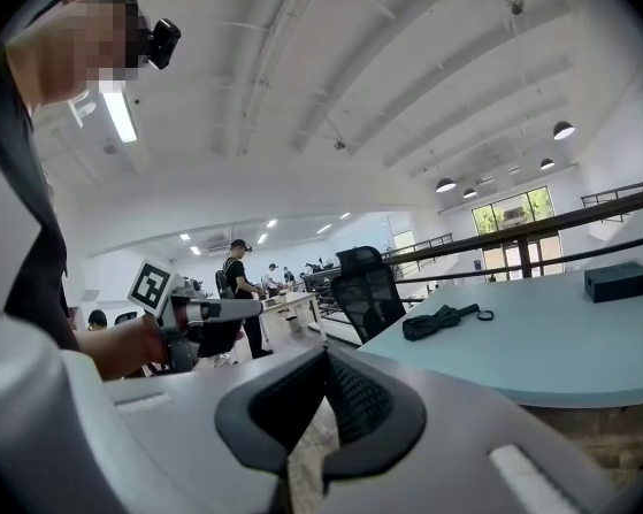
The surface at [337, 102] lies at a distance from the surface at [437, 360] of about 10.9 feet.
A string stretched from the surface at [414, 148] to the surface at [207, 139] would measure 15.9 feet.
The camera sees the surface at [437, 360] at a depth of 1.3 feet.
Of the two, the surface at [230, 138] and the surface at [344, 189], the one nearest the camera is the surface at [230, 138].
In this image, the depth of the surface at [207, 139] is roughly 7.6 feet.
Of the surface at [337, 102] and the surface at [414, 148], the one sitting further away is the surface at [414, 148].
Measured point to point, the surface at [230, 138] and the surface at [197, 151] are 2.3 feet apart.
